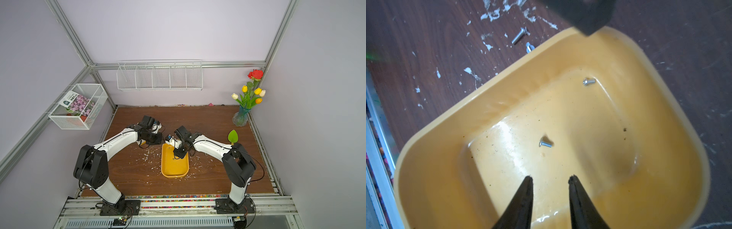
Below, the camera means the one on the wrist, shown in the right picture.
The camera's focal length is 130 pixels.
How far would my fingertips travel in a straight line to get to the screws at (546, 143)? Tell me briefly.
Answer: That's about 2.8 inches.
